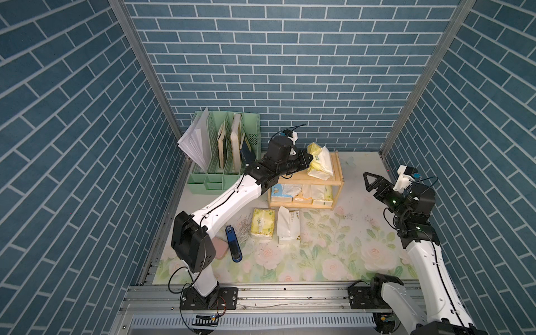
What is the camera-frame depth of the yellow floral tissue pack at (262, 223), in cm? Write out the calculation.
Edge pixels: (250, 223), (275, 223)
True size ≈ 11.2 cm
Apparent size = 275 - 250 = 25 px
Focal length ≈ 210 px
Depth = focal length × true size / apparent size = 210 × 11.2 / 25 = 94.1 cm
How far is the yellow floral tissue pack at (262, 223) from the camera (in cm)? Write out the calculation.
Edge pixels: (262, 207), (262, 239)
True size ≈ 14.1 cm
Apparent size = 239 - 207 = 32 px
Depth = focal length × true size / apparent size = 210 × 14.1 / 32 = 92.5 cm
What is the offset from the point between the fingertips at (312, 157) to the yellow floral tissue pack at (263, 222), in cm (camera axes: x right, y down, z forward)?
-19.3, 27.9, 15.0
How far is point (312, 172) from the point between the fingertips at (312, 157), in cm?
5.9
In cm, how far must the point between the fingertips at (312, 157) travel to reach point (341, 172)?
17.3
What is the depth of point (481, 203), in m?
0.67
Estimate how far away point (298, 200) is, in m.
0.96
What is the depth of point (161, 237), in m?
0.93
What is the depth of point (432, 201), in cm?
53.3
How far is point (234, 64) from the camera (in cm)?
87.3
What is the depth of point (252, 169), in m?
0.58
